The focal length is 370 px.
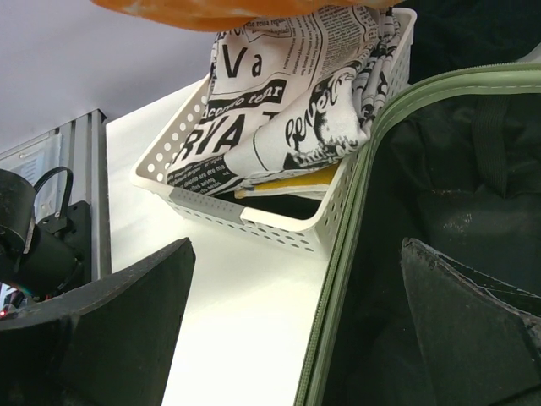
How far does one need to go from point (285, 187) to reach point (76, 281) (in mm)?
259

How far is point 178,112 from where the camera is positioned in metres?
0.41

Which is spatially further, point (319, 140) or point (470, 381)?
point (319, 140)

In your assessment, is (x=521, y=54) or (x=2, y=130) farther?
(x=2, y=130)

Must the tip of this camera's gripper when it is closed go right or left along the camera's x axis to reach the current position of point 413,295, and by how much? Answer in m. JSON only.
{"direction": "right", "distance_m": 0.041}

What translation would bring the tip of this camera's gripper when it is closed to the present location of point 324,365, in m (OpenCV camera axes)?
(0.017, 0.067, 0.037)

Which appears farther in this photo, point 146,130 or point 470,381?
point 146,130

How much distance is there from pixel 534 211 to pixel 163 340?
11.69 inches

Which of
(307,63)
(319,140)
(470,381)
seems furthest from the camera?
(307,63)

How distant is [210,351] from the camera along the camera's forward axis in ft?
1.08

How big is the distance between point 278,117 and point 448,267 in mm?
213

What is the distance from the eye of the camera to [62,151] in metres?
0.59

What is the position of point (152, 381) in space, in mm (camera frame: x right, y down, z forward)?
(-34, 53, 110)

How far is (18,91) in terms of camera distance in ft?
1.91

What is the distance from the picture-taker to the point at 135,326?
9.9 cm

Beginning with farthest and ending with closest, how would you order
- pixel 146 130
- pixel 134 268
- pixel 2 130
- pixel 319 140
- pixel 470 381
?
pixel 2 130 → pixel 146 130 → pixel 319 140 → pixel 134 268 → pixel 470 381

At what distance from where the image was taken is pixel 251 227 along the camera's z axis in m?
0.34

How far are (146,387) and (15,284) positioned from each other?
0.35 meters

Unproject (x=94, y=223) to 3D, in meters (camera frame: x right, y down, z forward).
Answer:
(-0.215, 0.026, 0.467)

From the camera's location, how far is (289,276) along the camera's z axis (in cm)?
34.3

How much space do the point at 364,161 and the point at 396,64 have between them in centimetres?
15.5

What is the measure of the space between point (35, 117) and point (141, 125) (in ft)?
0.64

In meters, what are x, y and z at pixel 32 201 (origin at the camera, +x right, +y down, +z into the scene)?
(-0.227, -0.001, 0.368)

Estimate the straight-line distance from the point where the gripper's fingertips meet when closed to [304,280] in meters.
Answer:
0.20

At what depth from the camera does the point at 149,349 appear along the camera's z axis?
0.11 meters

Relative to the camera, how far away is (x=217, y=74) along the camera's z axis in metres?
0.43

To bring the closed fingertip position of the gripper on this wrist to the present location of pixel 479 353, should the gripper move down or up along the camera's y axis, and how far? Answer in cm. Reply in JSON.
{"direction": "down", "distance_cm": 1.7}
